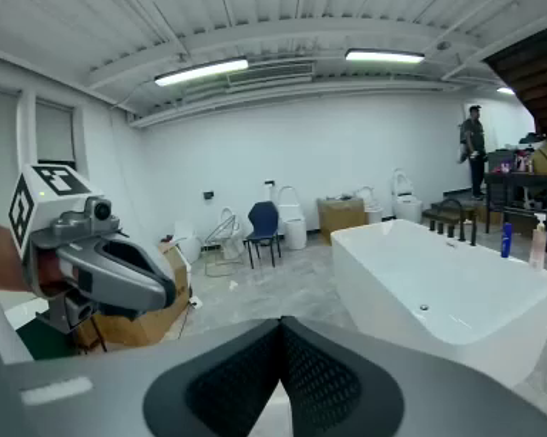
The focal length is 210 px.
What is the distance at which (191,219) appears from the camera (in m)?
3.964

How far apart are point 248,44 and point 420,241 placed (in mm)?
3001

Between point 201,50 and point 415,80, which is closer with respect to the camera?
point 201,50

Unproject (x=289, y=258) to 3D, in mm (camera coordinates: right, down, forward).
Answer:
(234, 576, 3063)

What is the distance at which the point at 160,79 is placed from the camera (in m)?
2.254

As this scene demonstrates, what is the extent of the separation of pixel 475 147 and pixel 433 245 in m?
3.481

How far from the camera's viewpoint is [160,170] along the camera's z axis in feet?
12.507

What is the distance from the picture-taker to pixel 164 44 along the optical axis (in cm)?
196.0

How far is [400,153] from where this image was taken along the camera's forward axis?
12.356 feet

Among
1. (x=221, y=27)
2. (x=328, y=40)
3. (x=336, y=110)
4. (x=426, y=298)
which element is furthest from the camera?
(x=336, y=110)

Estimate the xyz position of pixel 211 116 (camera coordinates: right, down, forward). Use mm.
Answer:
(-1153, -1887, 3686)

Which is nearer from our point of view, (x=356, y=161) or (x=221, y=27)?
(x=221, y=27)

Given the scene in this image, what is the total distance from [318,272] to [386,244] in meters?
0.902

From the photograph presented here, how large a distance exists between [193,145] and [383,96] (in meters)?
3.819

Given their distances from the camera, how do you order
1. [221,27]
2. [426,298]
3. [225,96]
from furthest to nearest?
[225,96]
[221,27]
[426,298]

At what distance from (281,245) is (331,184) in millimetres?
1462

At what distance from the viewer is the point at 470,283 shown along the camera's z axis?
99.3cm

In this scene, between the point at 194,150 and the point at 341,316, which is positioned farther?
the point at 194,150

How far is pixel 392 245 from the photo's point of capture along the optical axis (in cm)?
185.1

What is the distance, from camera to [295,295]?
81.08 inches

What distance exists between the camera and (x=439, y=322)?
1108 mm

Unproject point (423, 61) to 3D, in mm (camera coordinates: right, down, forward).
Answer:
(2690, -2841, 2857)

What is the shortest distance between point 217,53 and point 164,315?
3.150 m
